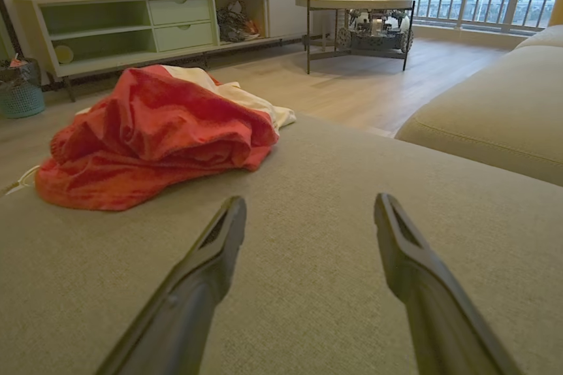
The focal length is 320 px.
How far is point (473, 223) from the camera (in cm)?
27.5
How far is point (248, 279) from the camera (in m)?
0.23
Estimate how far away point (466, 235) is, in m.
0.26
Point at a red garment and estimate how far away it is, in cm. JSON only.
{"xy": [163, 135], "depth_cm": 30.8}
